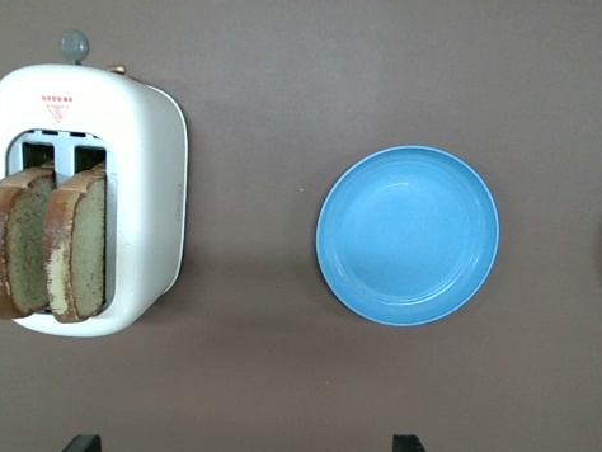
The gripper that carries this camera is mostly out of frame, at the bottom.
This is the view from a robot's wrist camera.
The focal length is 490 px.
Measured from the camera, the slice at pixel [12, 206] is 335 mm away.
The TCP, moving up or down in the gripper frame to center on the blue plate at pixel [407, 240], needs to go 49 mm up.
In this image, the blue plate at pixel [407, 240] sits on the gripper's right.
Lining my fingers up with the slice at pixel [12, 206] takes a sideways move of 173 mm to the left.
